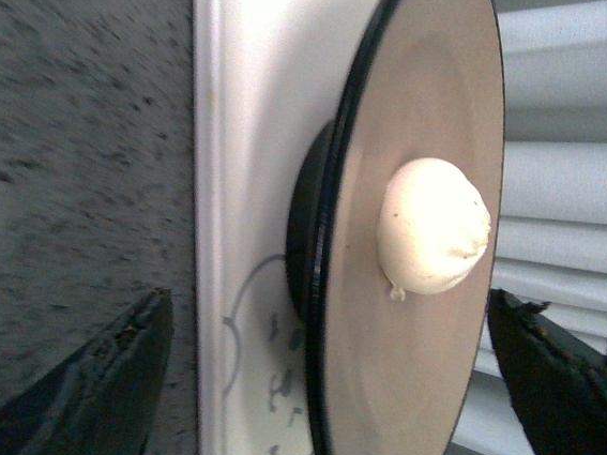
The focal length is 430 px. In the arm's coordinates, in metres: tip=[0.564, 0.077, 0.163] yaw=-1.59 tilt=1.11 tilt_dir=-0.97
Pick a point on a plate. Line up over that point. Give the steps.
Plate: at (415, 94)
Going straight down, the gripper lands at: (212, 287)
Gap right in the picture ≈ 0.083 m
Gap up in the picture ≈ 0.071 m
Picture right, in the arm's axes = (cos(yaw), sin(yaw)) = (cos(-1.59), sin(-1.59)) = (-0.019, -1.000)
Picture up, in the arm's axes = (-sin(yaw), cos(yaw)) = (1.000, -0.019)
Move = gap right * picture right + gap up * picture up = 0.083 * (-0.019, -1.000) + 0.071 * (1.000, -0.019) = (0.069, -0.084) m
New position = tip + move = (0.564, 0.077) + (0.069, -0.084) = (0.633, -0.007) m
Distance to move = sqrt(0.069^2 + (-0.084)^2) = 0.109 m
Lined up before moving (within 0.02 m)? 0.109 >= 0.02, so no
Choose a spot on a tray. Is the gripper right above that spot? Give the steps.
Tray: at (256, 73)
Going straight down, the gripper lands at: (212, 287)
Gap right in the picture ≈ 0.013 m
Gap up in the picture ≈ 0.063 m
Picture right, in the arm's axes = (cos(yaw), sin(yaw)) = (cos(-1.59), sin(-1.59)) = (-0.019, -1.000)
Picture up, in the arm's axes = (-sin(yaw), cos(yaw)) = (1.000, -0.019)
Move = gap right * picture right + gap up * picture up = 0.013 * (-0.019, -1.000) + 0.063 * (1.000, -0.019) = (0.063, -0.014) m
New position = tip + move = (0.564, 0.077) + (0.063, -0.014) = (0.627, 0.063) m
Distance to move = sqrt(0.063^2 + (-0.014)^2) = 0.065 m
Lined up (within 0.02 m)? 0.065 >= 0.02, so no
